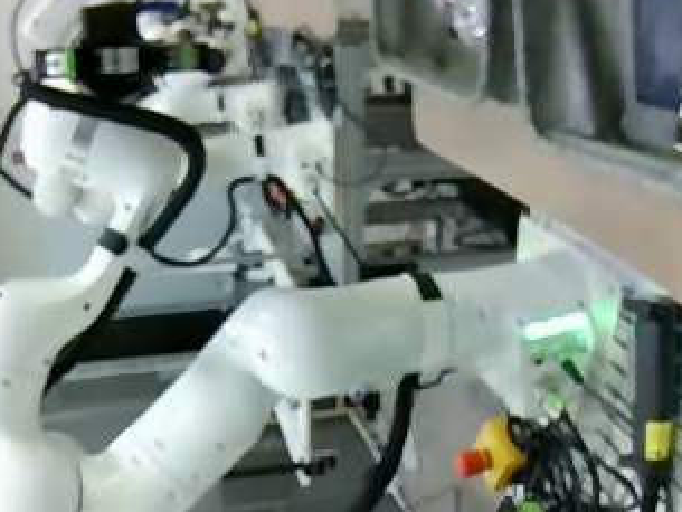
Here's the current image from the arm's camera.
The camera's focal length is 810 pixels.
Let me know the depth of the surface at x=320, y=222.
206.7 cm
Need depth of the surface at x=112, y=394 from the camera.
518.9 cm
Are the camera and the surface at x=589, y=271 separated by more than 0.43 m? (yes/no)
yes
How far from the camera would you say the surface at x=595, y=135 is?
55.8 cm
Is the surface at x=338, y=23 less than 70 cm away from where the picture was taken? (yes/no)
no
